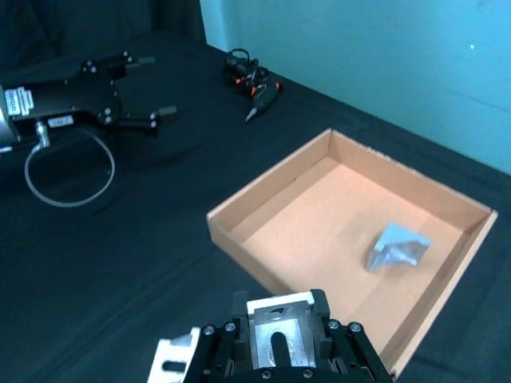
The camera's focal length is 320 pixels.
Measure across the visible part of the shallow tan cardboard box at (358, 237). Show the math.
Actual size ≈ 20.1 cm
Endpoints: (260, 175), (448, 295)
Size in the image = √((448 − 260)² + (295 − 175)²) = 223 px
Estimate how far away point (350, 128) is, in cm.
46.8
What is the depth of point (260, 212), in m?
0.355
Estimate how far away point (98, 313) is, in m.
0.278
